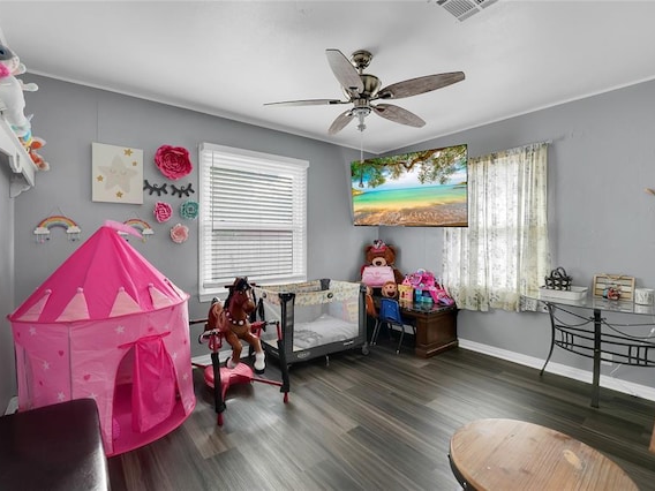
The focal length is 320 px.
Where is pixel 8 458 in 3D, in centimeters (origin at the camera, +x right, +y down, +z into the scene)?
(-109, 73, 108)

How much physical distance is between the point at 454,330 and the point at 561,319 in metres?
1.08

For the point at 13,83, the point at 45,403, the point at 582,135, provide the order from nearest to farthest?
the point at 13,83 → the point at 45,403 → the point at 582,135

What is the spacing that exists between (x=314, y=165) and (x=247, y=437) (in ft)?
10.0

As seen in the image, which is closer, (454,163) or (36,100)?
(36,100)

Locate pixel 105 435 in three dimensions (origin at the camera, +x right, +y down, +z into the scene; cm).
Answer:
(-127, 108, 180)

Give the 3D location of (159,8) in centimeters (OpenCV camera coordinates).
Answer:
(-94, -132, 176)

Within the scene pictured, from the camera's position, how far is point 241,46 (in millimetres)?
2107

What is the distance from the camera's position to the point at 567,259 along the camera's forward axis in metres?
3.03

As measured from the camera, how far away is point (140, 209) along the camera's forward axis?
2.88 metres

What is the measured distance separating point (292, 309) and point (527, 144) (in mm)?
2867

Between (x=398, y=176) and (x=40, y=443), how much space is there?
357cm

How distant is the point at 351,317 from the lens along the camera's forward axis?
3538mm

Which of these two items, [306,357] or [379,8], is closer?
[379,8]

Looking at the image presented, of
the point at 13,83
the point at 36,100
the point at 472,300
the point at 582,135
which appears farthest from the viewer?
the point at 472,300

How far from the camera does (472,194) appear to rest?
12.0ft

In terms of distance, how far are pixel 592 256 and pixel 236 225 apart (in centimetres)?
342

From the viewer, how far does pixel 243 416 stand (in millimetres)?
2311

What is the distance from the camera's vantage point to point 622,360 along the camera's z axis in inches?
107

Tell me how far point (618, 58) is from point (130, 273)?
3.68m

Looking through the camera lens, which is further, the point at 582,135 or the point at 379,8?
the point at 582,135

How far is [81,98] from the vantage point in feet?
8.51

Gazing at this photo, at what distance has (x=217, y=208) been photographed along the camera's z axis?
3315mm
